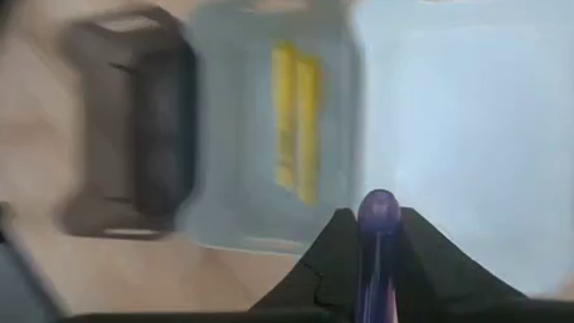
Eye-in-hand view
Find the distance between the purple marker near (378, 243) and the camera. (in cm) Roughly is fine. Tell me briefly.
Answer: Around 9 centimetres.
Find the distance between the spot at pixel (476, 67) and the camera. (in cm) Roughly is fine. Tell me briefly.
Answer: Around 31 centimetres.
Find the distance between the spot at pixel (438, 254) and the camera. (in cm) Roughly is fine. Tell me briefly.
Answer: Around 8 centimetres.
